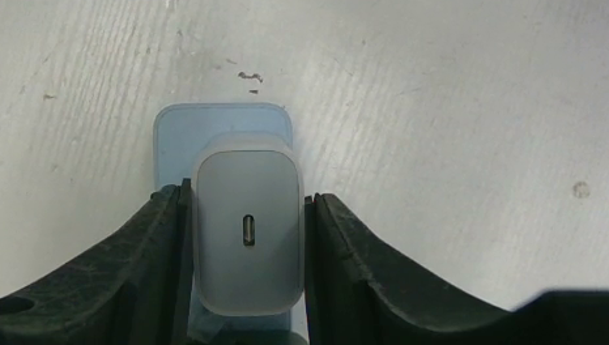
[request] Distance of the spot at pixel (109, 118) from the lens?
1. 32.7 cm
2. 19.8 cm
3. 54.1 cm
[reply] 2. 19.8 cm
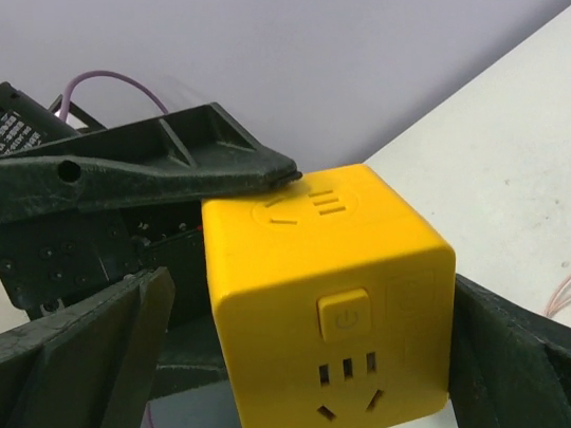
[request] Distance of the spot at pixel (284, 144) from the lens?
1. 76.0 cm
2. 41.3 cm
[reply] 1. 76.0 cm
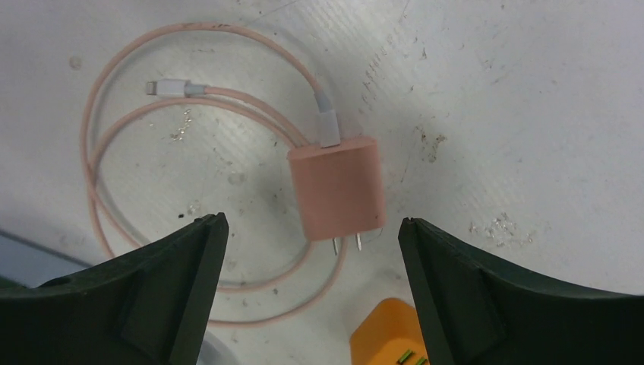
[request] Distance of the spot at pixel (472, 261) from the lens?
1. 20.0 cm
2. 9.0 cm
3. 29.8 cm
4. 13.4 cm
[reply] 2. 9.0 cm
